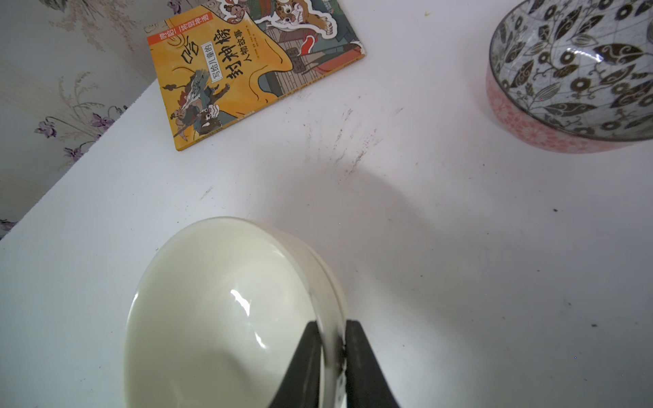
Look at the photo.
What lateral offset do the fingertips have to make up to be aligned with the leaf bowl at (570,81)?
7.6 inches to the right to line up with the leaf bowl.

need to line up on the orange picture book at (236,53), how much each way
Move 4.4 inches to the left and 4.5 inches up to align with the orange picture book.

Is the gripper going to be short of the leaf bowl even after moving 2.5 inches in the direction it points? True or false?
True

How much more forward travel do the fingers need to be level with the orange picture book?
10.0 inches.

